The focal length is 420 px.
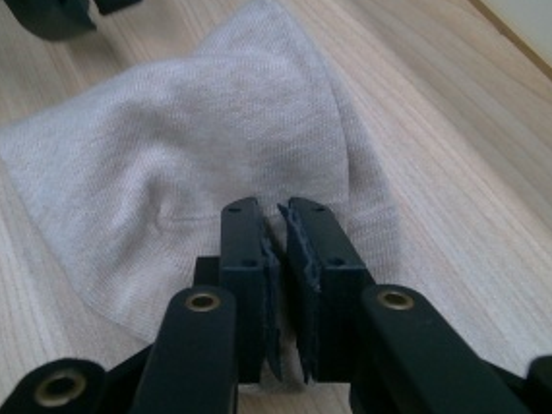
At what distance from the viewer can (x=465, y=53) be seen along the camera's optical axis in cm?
15.8

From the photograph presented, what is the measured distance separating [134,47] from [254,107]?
87mm

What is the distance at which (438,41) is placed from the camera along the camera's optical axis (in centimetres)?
16.0

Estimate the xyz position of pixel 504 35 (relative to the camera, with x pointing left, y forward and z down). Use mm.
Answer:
(-84, 163, -63)

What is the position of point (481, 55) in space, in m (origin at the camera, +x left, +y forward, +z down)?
(-0.073, 0.158, -0.055)

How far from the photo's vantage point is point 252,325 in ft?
0.221

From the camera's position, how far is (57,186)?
0.090 metres

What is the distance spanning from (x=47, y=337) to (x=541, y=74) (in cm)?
18.1

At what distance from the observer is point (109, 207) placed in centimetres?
9.0

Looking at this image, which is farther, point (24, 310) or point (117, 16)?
point (117, 16)

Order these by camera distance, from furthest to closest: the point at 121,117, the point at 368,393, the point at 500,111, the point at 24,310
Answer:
1. the point at 500,111
2. the point at 24,310
3. the point at 121,117
4. the point at 368,393

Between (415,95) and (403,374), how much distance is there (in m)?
0.117

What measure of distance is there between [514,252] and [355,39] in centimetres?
9.0

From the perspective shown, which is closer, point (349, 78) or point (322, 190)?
point (322, 190)

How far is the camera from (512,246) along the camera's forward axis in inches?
5.04

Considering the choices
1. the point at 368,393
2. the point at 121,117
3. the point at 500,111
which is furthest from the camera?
the point at 500,111

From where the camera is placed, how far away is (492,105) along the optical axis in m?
0.149

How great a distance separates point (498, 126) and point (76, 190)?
0.132 m

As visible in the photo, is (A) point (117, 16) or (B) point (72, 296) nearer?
(B) point (72, 296)

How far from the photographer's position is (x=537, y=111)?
0.149 m

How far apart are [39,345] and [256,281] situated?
7.7cm

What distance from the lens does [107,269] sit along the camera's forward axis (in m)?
0.091

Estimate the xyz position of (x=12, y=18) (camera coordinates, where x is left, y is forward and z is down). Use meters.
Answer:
(0.104, 0.155, -0.075)
